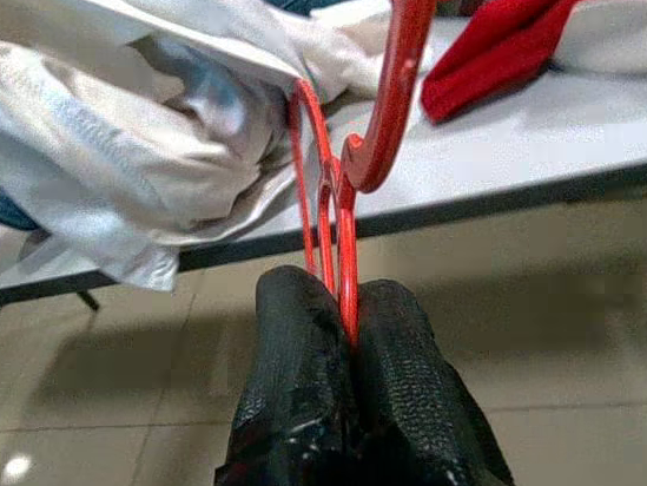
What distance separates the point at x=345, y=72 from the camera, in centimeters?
30.4
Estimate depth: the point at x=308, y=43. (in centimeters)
28.1
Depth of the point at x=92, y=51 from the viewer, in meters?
0.220
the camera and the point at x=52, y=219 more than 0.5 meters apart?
Nope.
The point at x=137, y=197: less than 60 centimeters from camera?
Yep.
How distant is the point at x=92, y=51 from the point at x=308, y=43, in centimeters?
12.0
